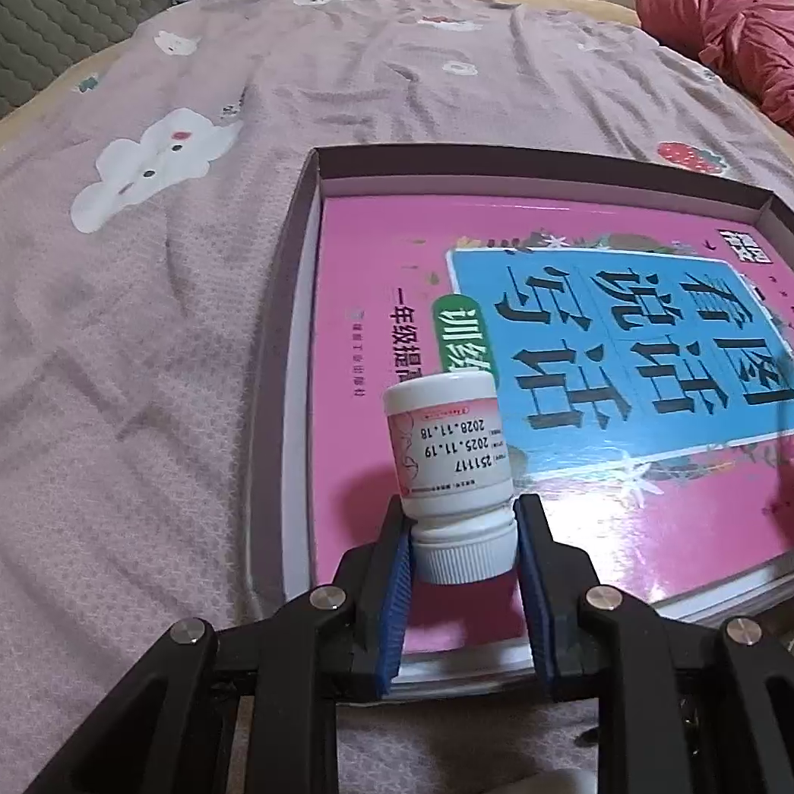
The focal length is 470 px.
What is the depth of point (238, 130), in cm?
26.5
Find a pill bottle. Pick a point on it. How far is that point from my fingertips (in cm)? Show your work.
Where the fingertips would meet: pixel (466, 509), depth ≈ 13.1 cm
Pill bottle: pixel (444, 425), depth ≈ 9.9 cm
Forward = object depth - fingertip depth = 9.9 - 13.1 = -3.2 cm
Right of the fingertips ≈ -0.5 cm
Down from the fingertips ≈ -2.7 cm
Straight-line distance = √(forward² + right² + down²) = √((-3.2)² + (-0.5)² + (-2.7)²) = 4.2 cm
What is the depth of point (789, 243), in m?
0.250
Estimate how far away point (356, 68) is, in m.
0.352
